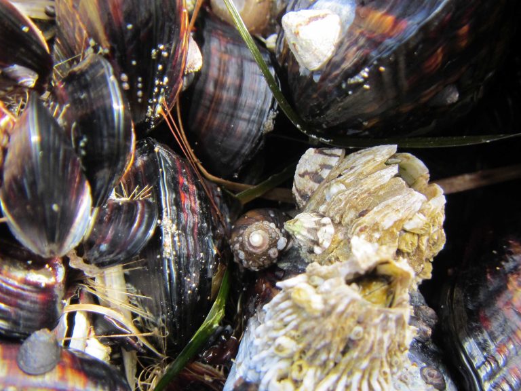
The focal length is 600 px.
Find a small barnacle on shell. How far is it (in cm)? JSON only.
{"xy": [334, 329], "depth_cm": 9.8}
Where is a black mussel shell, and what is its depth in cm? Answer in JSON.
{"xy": [176, 247], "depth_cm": 13.3}
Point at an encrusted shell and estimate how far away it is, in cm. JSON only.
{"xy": [372, 210], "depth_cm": 12.3}
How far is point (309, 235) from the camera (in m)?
0.123
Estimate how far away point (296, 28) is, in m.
0.124
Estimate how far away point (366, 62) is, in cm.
12.6
